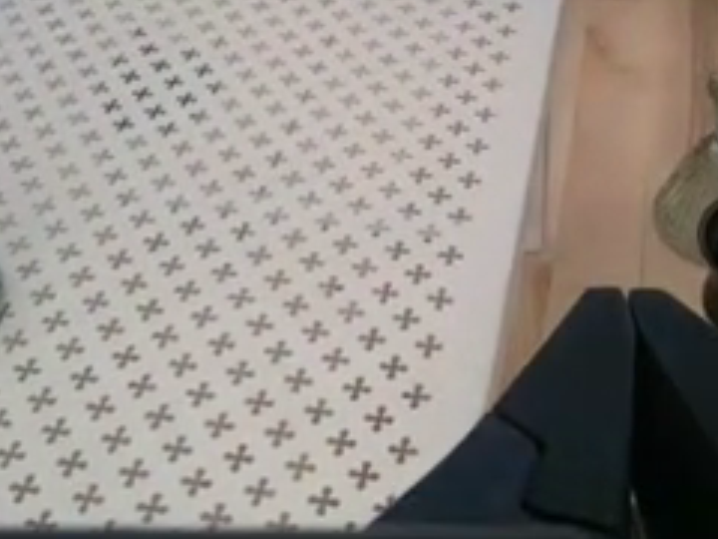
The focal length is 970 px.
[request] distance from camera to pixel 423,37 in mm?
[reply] About 394 mm.
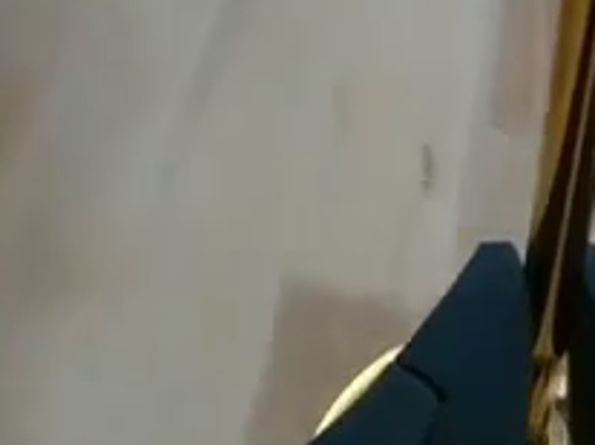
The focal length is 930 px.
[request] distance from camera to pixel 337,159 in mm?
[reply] About 315 mm.
